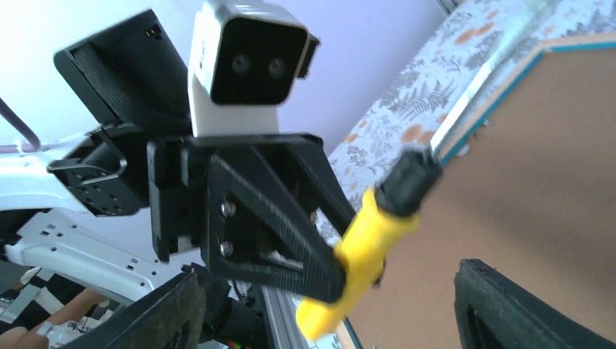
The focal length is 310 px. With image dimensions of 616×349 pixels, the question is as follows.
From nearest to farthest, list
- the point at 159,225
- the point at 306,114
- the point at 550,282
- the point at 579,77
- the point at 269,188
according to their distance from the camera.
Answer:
the point at 269,188
the point at 159,225
the point at 550,282
the point at 579,77
the point at 306,114

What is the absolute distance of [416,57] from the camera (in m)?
0.694

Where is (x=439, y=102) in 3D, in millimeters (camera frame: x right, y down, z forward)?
(216, -125, 515)

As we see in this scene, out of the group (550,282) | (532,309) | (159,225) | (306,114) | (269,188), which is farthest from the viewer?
(306,114)

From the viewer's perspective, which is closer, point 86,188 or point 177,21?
point 86,188

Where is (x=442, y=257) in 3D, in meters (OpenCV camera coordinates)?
(0.139, 0.083, 0.323)

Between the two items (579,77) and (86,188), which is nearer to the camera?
(86,188)

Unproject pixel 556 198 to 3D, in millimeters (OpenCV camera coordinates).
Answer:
(216, 19, 270)

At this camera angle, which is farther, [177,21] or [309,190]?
[177,21]

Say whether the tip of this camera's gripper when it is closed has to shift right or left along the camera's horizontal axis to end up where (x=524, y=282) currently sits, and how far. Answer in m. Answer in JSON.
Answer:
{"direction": "right", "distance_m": 0.171}

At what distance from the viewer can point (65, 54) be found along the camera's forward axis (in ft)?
0.609

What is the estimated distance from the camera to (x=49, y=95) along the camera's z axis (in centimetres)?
59.3

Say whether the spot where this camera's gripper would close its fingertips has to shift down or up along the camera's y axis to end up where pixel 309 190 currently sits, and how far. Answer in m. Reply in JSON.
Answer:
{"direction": "up", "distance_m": 0.028}

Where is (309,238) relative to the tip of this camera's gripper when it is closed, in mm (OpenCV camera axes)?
(-2, -11, 20)

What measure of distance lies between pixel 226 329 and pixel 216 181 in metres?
0.389

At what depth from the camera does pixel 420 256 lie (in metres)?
0.347

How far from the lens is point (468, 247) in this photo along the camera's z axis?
0.305 meters

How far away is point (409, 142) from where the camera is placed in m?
0.508

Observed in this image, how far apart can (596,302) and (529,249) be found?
0.058m

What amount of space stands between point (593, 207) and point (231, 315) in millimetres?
439

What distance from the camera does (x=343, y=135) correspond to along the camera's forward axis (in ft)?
2.501

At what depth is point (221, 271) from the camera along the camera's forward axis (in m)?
0.147

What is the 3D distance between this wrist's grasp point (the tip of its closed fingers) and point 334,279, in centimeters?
1.5

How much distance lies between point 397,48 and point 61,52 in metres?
0.699

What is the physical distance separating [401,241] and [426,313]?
0.337 feet

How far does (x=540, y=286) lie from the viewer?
0.238 meters

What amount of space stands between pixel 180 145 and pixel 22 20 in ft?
2.162
